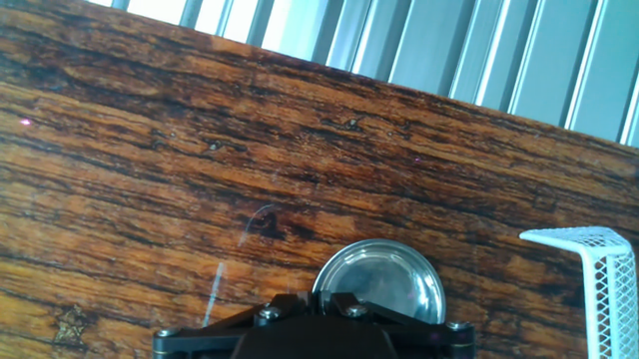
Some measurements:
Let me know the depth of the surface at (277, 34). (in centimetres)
Somewhere near 27.2 centimetres.
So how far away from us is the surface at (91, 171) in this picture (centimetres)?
Around 26.1 centimetres.
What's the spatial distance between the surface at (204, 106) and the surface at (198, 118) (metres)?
That's roughly 0.008 metres.
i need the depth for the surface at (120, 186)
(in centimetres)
That's 26.2 centimetres.
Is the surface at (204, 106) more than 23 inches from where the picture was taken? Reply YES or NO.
NO
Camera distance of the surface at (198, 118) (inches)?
10.5 inches or so.
